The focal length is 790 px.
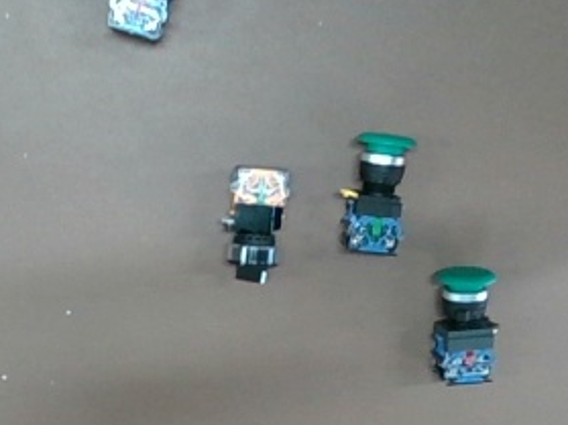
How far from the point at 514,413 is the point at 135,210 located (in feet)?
1.032

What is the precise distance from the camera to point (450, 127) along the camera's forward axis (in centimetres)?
56.5

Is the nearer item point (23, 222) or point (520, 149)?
point (23, 222)

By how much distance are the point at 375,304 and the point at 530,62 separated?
0.189 meters

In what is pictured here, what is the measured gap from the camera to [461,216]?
57.3cm

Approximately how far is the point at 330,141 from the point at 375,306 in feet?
0.393

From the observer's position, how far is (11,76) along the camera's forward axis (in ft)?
1.692

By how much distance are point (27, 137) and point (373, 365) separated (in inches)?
11.45

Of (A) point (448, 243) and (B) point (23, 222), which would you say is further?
(A) point (448, 243)

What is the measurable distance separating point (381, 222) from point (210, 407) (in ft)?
0.584

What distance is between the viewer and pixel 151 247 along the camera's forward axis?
0.541m

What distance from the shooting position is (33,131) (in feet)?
1.710

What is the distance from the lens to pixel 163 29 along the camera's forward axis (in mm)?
529

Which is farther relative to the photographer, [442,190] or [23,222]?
[442,190]

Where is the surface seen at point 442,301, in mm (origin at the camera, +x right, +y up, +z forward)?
(111, -65, 577)

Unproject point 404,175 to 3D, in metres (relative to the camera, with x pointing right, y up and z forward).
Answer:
(0.080, 0.023, 0.563)

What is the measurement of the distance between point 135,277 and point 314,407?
162 millimetres

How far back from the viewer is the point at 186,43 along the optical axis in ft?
1.745

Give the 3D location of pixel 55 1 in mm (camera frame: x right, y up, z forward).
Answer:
(-149, 137, 516)

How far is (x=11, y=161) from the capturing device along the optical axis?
1.708ft

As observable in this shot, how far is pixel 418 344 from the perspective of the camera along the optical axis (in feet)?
1.897
